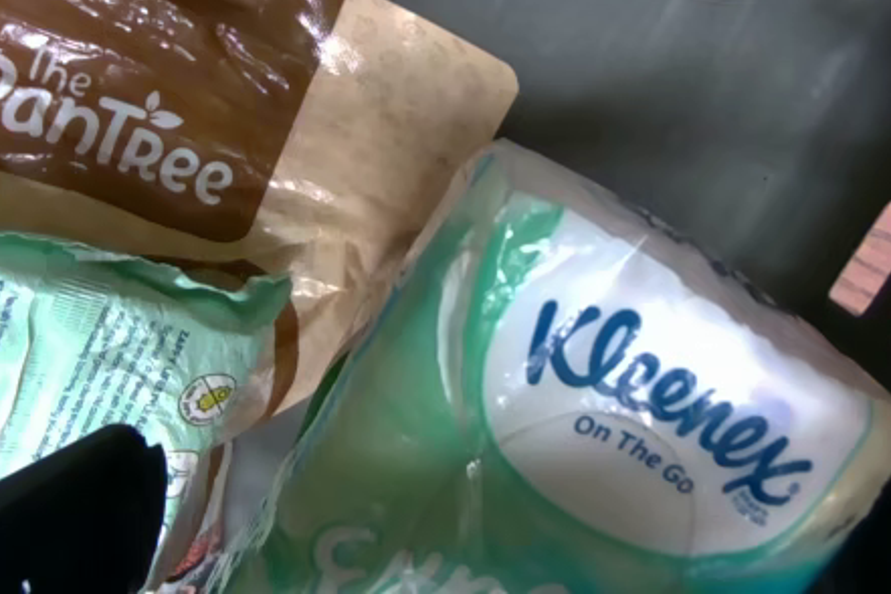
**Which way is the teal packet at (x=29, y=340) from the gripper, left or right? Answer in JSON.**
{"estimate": "left"}

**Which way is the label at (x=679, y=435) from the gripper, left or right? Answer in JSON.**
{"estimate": "right"}

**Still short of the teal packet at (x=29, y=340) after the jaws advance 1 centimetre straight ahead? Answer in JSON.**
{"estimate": true}

